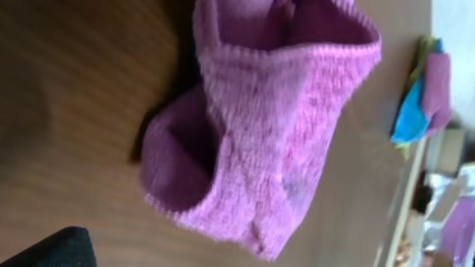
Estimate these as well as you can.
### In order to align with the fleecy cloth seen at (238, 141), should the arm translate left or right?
Should be left.

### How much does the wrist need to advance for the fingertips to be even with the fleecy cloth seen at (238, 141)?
About 4.7 cm, forward only.

